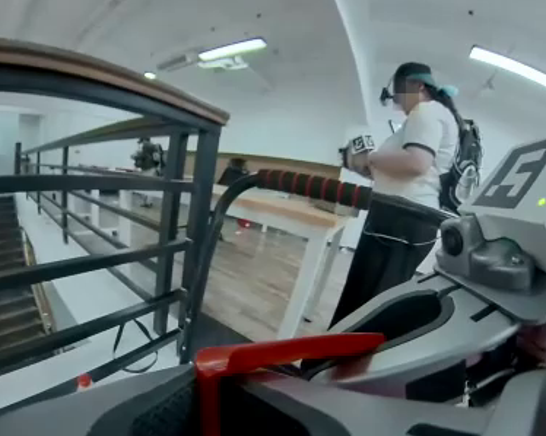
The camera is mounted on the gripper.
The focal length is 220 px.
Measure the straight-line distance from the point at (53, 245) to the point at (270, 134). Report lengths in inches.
The distance of the point at (53, 245) from the point at (270, 134) is about 169.8 inches.
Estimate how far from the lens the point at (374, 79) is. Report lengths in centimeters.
In camera coordinates, the point at (374, 79) has a depth of 375.8 centimeters.
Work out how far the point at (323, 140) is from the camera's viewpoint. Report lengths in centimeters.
The depth of the point at (323, 140) is 431.2 centimeters.
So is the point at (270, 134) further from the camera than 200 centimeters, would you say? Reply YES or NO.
YES
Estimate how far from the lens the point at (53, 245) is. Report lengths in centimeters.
From where the picture was taken, the point at (53, 245) is about 149.1 centimeters away.
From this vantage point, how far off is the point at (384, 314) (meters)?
The range from the camera to the point at (384, 314) is 0.141 meters.
